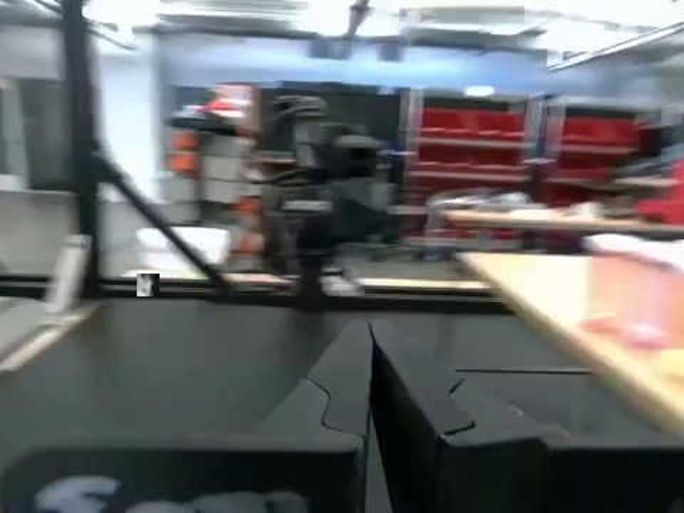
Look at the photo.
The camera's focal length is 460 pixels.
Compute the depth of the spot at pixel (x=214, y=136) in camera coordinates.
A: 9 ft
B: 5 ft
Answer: A: 9 ft
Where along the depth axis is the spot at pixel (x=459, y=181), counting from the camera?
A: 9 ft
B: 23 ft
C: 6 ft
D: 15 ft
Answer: D: 15 ft
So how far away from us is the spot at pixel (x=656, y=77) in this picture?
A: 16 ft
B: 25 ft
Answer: A: 16 ft
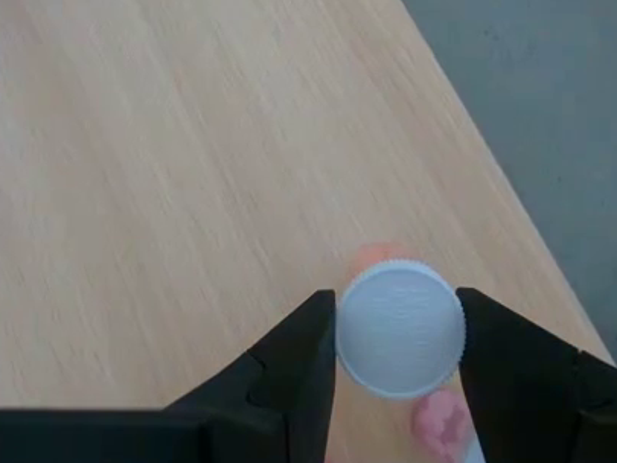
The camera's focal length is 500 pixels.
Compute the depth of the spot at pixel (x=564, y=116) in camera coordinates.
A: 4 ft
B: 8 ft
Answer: A: 4 ft
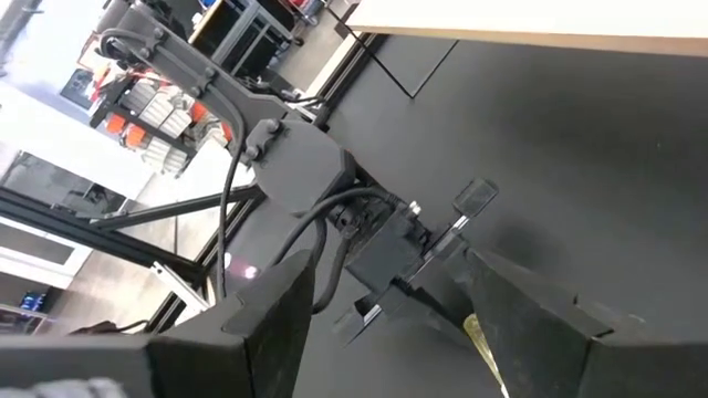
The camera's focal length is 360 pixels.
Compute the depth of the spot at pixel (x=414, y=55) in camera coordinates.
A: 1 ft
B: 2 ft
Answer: B: 2 ft
